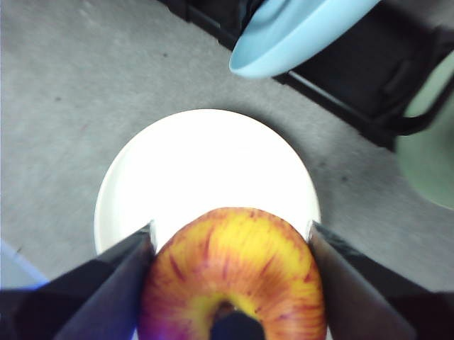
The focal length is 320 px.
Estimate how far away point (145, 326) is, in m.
0.098
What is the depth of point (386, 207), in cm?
29.9
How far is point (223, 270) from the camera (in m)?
0.093
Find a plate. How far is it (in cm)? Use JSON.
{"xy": [206, 171], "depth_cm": 31.3}
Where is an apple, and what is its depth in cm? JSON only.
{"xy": [233, 272], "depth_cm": 9.3}
